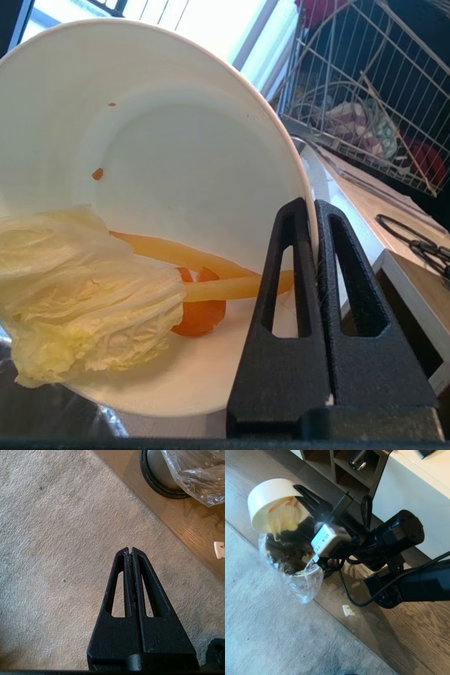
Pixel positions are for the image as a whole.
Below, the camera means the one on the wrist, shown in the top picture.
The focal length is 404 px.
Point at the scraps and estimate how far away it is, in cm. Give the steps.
Pixel: (76, 294)
Edges: (64, 210), (90, 370)
Size in pixels = √((90 − 64)² + (370 − 210)²) = 162 px
Physical size ≈ 6.0 cm
Distance from the camera = focal length × physical size ÷ size in pixels = 404 × 6.0 ÷ 162 = 15.0 cm
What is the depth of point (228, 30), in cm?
153.9
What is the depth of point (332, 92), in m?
0.925
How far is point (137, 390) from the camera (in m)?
0.152
